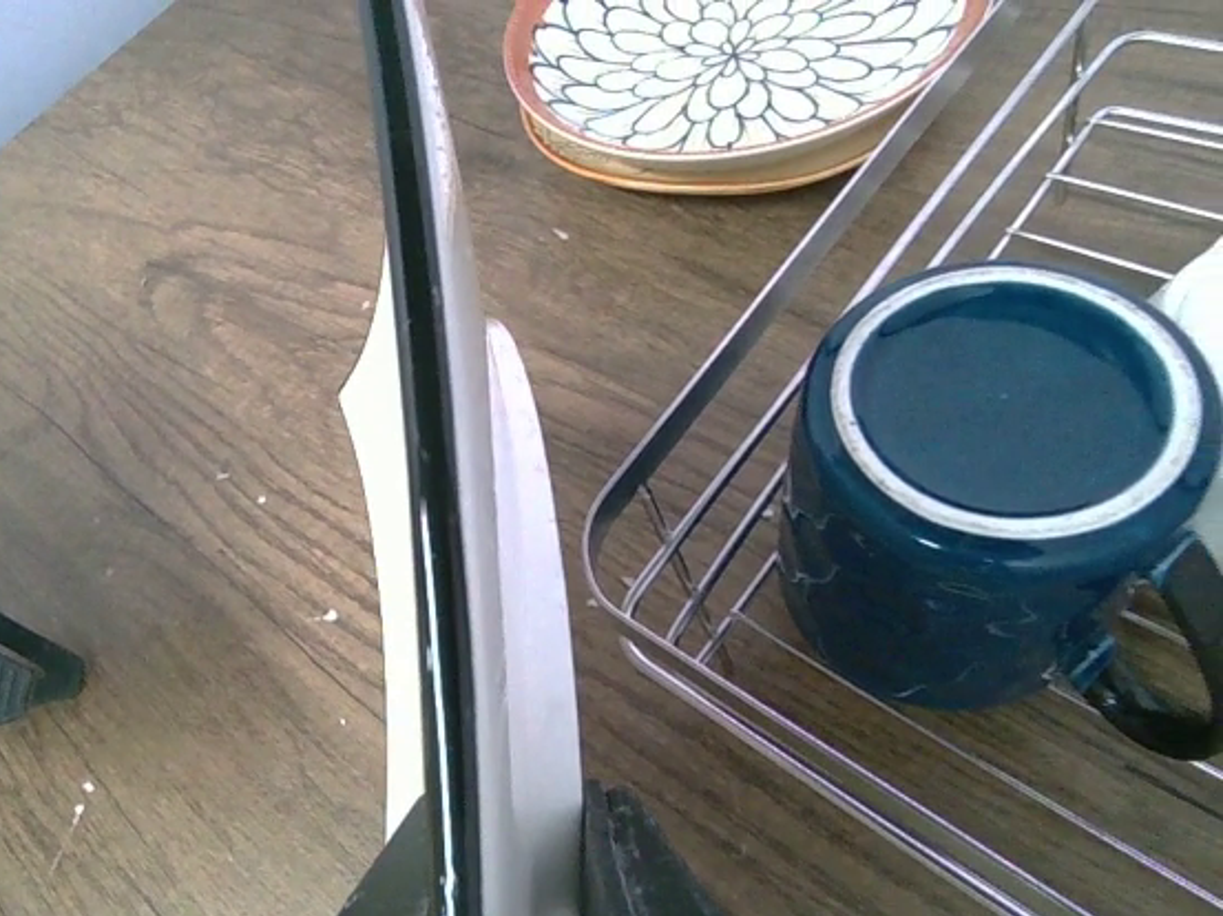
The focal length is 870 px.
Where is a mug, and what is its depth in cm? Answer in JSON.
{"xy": [1009, 436], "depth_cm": 17.8}
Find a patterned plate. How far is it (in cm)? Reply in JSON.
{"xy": [671, 87], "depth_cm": 39.7}
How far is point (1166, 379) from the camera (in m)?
0.17
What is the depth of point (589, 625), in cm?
30.3
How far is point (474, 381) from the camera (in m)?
0.07
